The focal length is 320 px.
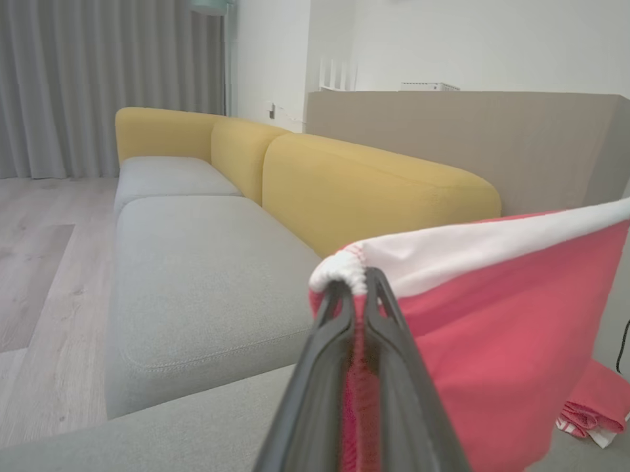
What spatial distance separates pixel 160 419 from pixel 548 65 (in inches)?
51.28

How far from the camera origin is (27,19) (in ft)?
8.85

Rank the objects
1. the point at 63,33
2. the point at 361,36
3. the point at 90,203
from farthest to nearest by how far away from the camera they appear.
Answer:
the point at 63,33 → the point at 90,203 → the point at 361,36

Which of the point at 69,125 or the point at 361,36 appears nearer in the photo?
the point at 361,36

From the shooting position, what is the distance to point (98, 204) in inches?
98.42

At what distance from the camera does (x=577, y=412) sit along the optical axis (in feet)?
1.32

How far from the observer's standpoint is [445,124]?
0.99m

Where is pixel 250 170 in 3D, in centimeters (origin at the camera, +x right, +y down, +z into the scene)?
(-33.1, -34.1, 174.7)

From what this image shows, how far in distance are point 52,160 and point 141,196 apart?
225.6cm

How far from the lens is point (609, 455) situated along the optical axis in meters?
0.37

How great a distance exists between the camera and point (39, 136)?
9.787ft

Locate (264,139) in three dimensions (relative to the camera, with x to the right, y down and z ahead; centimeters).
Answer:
(-24.6, -48.2, 167.4)

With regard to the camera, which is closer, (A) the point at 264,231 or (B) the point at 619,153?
(B) the point at 619,153

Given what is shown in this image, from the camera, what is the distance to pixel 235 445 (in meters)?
0.39

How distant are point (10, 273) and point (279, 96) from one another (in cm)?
167.7

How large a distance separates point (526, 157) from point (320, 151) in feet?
2.19

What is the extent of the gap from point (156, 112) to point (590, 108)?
2.71 meters

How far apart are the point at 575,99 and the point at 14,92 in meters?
3.83

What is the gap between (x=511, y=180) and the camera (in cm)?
80.6

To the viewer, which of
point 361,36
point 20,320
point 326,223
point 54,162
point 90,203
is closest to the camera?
point 326,223

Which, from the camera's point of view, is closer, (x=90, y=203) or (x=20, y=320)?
(x=20, y=320)

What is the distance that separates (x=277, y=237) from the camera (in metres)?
1.13

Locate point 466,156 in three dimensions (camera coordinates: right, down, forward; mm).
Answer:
(459, -243, 929)
